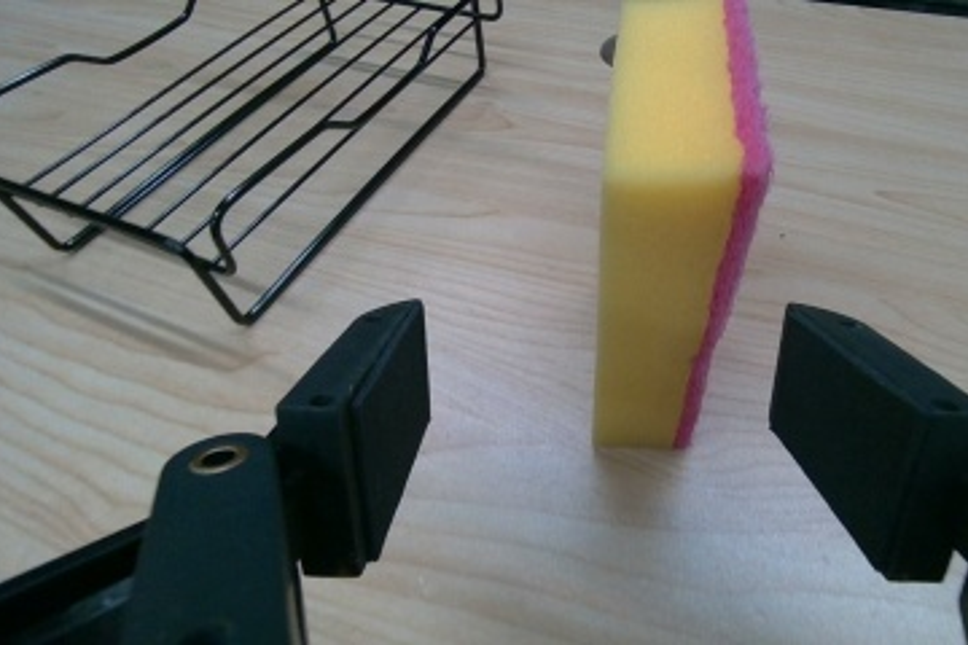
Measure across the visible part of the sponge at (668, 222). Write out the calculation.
Actual size: about 2.8 cm
Endpoints: (604, 219), (754, 227)
Size in the image = sqrt((754 - 604)^2 + (227 - 219)^2) = 150 px
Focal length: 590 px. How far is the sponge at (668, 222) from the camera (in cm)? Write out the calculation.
Distance = focal length * actual size / size in the image = 590 * 2.8 / 150 = 11.0 cm
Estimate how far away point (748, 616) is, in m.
0.156
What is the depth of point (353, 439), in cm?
7.2
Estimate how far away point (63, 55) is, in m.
0.360
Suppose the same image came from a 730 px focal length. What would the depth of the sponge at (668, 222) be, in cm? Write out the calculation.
Distance = focal length * actual size / size in the image = 730 * 2.8 / 150 = 13.6 cm
